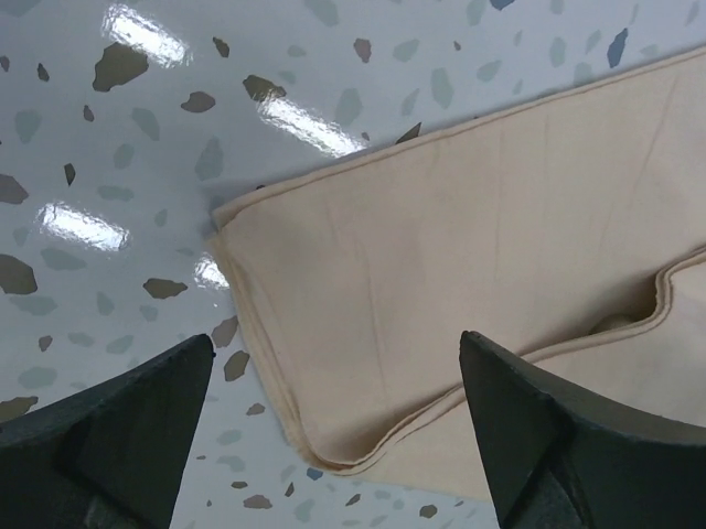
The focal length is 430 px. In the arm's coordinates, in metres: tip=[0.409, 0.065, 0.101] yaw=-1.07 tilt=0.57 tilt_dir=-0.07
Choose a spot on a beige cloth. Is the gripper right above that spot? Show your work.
Beige cloth: pixel (521, 225)
Where the gripper would land: (286, 255)
Error right in the image ≈ 0.148 m
Error up in the image ≈ 0.004 m
Image right, in the arm's axes = (cos(yaw), sin(yaw)) = (cos(-1.07), sin(-1.07)) = (0.480, -0.877)
Image up, in the arm's axes = (-sin(yaw), cos(yaw)) = (0.877, 0.480)
Move = error right · image right + error up · image up = 0.148 · (0.480, -0.877) + 0.004 · (0.877, 0.480) = (0.075, -0.128) m
Target = tip + move = (0.409, 0.065) + (0.075, -0.128) = (0.484, -0.063) m
Distance to move = √(0.075² + (-0.128)²) = 0.148 m
Lined up (within 0.02 m)? 0.148 ≥ 0.02, so no
